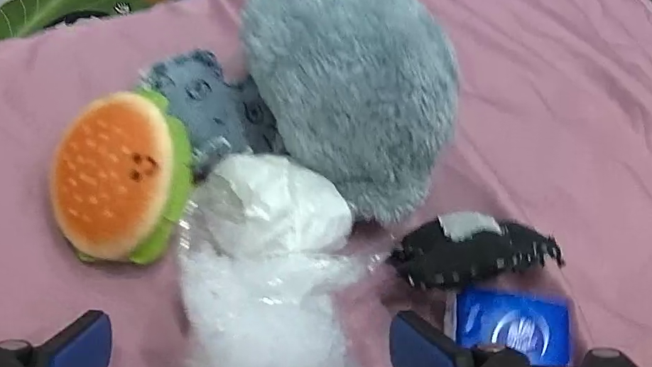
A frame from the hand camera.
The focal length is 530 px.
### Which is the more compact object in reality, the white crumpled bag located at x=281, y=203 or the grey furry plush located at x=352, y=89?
The white crumpled bag

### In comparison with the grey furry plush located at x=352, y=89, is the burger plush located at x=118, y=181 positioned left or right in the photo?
Left

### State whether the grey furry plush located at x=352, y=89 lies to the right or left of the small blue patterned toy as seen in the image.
Right

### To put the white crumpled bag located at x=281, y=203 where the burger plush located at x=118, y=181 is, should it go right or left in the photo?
Left

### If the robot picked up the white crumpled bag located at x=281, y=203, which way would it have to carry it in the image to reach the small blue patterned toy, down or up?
Up

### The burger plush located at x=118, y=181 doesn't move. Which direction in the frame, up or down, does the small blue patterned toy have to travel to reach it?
Down

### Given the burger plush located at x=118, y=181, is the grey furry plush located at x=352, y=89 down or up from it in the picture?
Up

